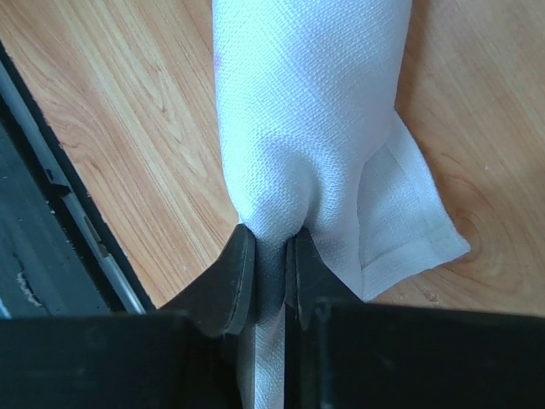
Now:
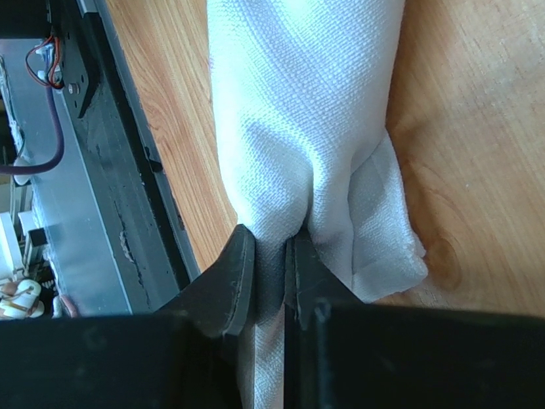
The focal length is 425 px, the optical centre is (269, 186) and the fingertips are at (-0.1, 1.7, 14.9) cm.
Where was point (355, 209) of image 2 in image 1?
[366, 202]
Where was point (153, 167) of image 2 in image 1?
[60, 191]
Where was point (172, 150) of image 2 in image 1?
[101, 168]
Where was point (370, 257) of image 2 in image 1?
[388, 245]
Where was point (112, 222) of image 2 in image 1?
[1, 264]
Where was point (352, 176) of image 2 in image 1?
[365, 167]
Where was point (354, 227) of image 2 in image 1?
[361, 222]
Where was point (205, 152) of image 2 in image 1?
[156, 166]
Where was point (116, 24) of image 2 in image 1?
out of view
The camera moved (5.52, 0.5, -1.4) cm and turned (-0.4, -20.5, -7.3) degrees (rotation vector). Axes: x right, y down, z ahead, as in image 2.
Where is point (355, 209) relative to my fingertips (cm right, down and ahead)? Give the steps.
Same point in image 1: (366, 202)
Lens distortion: small
Without the rotation = (366, 202) rotated by (0.4, 20.5, 7.3) degrees = (545, 226)
Disparity in x = 545 - 355 = 190 px
Pixels from centre = 545 - 269 = 276 px
Depth = (focal length · move right - pixels from centre · move ahead) / disparity = (425 · 5.52 - 276 · (-1.4)) / 190 = (2346 - (-386.4)) / 190 = 2732.4 / 190 = 14.4 cm
Right of the camera = (x - centre x) · depth / focal length = (355 - 269) · 14.4 / 425 = 2.9 cm
Down from the camera = (y - centre y) · depth / focal length = (209 - 186) · 14.4 / 425 = 0.8 cm
Offset = (right, down, depth) - fingertips = (2.9, 0.8, 14.4) - (-0.1, 1.7, 14.9) = (3.0, -0.9, -0.5) cm
If I closed now, would that point be between the fingertips? maybe
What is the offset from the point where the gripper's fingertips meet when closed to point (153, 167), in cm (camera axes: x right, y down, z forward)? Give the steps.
Same point in image 1: (60, 191)
Lens distortion: small
Without the rotation = (60, 191) rotated by (0.4, 20.5, 7.3) degrees = (227, 173)
Disparity in x = 227 - 153 = 74 px
Pixels from centre = 227 - 269 = -42 px
Depth = (focal length · move right - pixels from centre · move ahead) / disparity = (425 · 5.52 - (-42) · (-1.4)) / 74 = (2346 - 58.8) / 74 = 2287.2 / 74 = 30.9 cm
Right of the camera = (x - centre x) · depth / focal length = (153 - 269) · 30.9 / 425 = -8.4 cm
Down from the camera = (y - centre y) · depth / focal length = (167 - 186) · 30.9 / 425 = -1.4 cm
Offset = (right, down, depth) - fingertips = (-8.4, -1.4, 30.9) - (-0.1, 1.7, 14.9) = (-8.3, -3.1, 16.0) cm
If I closed now, would that point be between the fingertips? no
